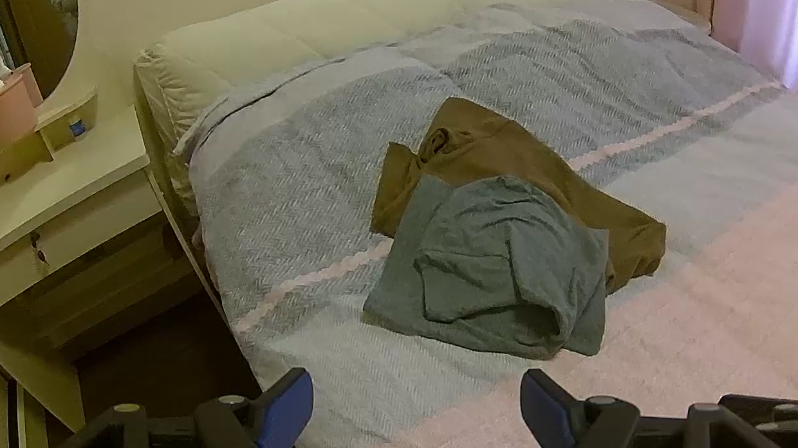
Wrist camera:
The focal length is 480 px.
**Question:** If the fingers spread to 30 in, is the grey-green garment at 488,267 narrow enough for them? Yes or no?
**Answer:** Yes

**Question:** On the screen, which way vertically is the grey-green garment at 488,267 from the brown garment at 470,143? Up or down?
**Answer:** Down

